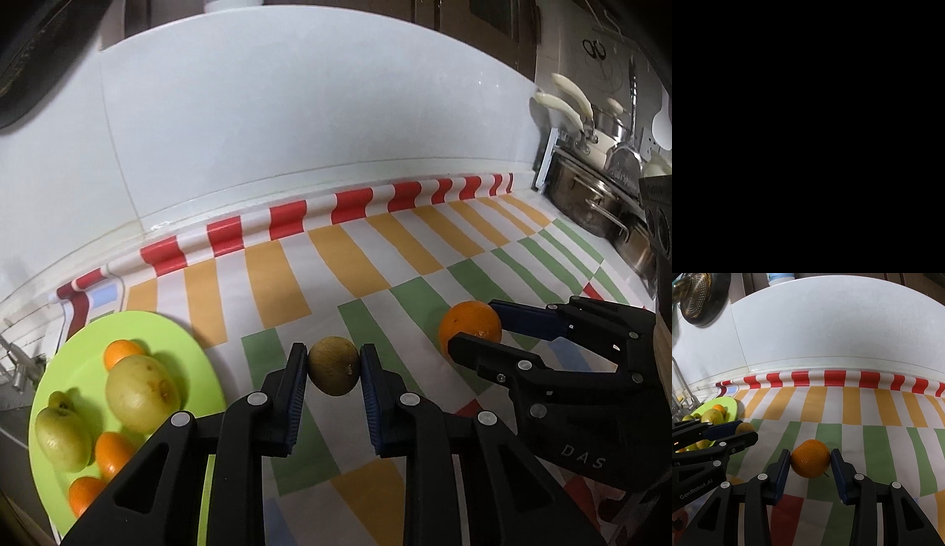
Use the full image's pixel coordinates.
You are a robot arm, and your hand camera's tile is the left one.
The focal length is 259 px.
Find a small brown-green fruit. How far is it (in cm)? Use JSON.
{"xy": [334, 371], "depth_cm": 10.8}
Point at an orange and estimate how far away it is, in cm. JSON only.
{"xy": [468, 325], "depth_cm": 13.6}
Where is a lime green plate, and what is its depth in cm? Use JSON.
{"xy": [167, 335], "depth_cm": 15.9}
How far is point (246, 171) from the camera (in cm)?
22.7
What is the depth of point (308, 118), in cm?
21.4
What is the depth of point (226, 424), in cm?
6.4
